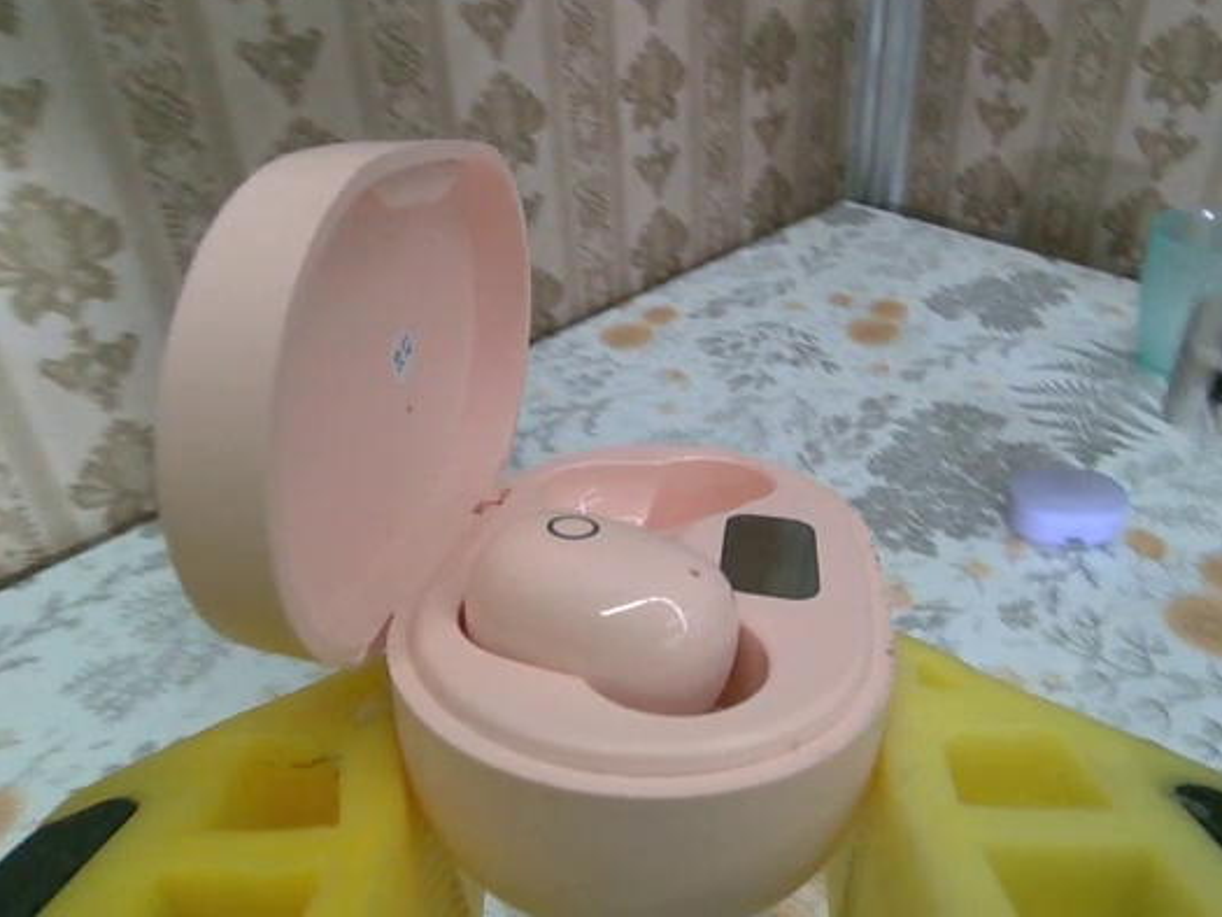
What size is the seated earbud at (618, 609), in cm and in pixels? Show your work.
True size: about 2.0 cm
Opposite edges: (480, 554), (735, 656)
Apparent size = sqrt((735 - 480)^2 + (656 - 554)^2) = 275 px
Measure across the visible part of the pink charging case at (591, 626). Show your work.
True size: about 5.9 cm
Opposite edges: (204, 239), (825, 860)
Apparent size = sqrt((825 - 204)^2 + (860 - 239)^2) = 878 px
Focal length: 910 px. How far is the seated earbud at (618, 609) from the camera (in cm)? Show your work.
Distance = focal length * true size / apparent size = 910 * 2.0 / 275 = 6.6 cm
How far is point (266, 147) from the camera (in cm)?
50.8
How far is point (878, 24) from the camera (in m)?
0.844
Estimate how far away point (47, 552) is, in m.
0.496
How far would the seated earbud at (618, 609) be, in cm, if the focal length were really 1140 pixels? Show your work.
Distance = focal length * true size / apparent size = 1140 * 2.0 / 275 = 8.3 cm
